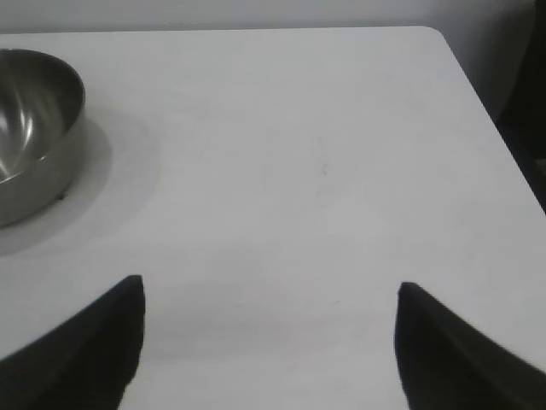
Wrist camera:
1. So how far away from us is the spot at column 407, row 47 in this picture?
63.8 centimeters
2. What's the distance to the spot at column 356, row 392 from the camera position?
32.2 centimeters
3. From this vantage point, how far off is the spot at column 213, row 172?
47.2 centimeters
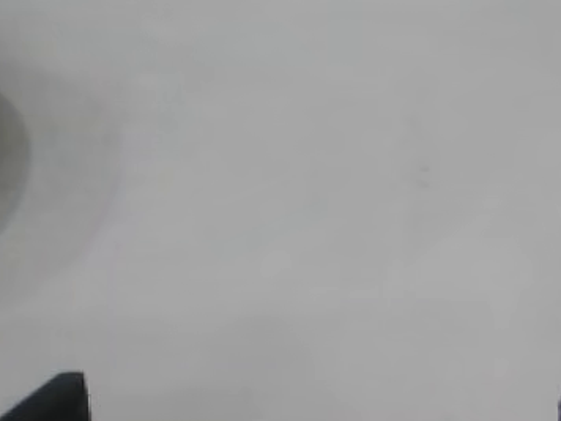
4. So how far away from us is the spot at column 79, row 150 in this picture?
50.1 centimeters
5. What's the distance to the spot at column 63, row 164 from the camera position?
49.3 centimeters
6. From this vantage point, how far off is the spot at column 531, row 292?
41.0 centimeters
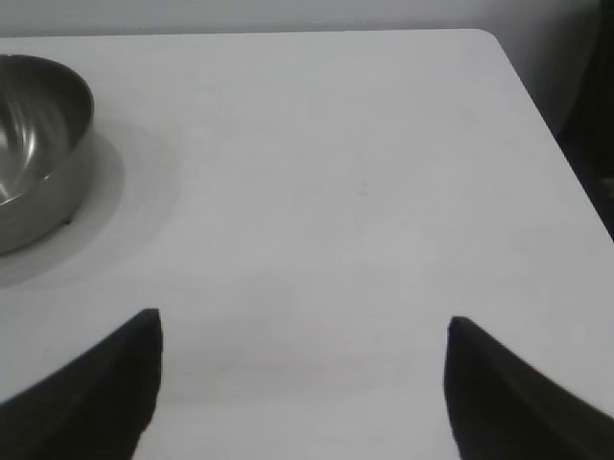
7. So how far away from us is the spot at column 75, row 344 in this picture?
36.8 centimeters
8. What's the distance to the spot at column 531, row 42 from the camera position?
72.6 centimeters
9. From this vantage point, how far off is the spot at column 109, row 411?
8.5 centimeters
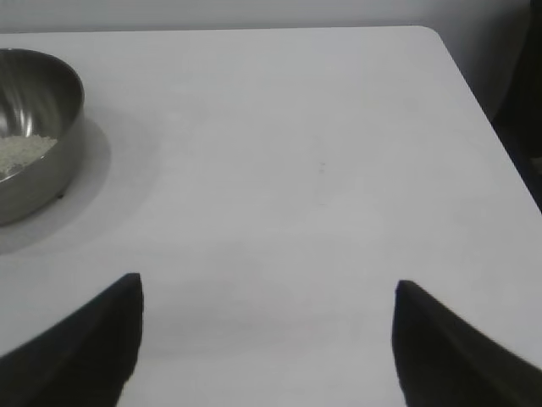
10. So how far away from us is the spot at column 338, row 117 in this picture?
53.2 centimeters
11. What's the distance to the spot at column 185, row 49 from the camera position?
63.9 centimeters
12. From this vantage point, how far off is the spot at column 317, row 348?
34.2 centimeters
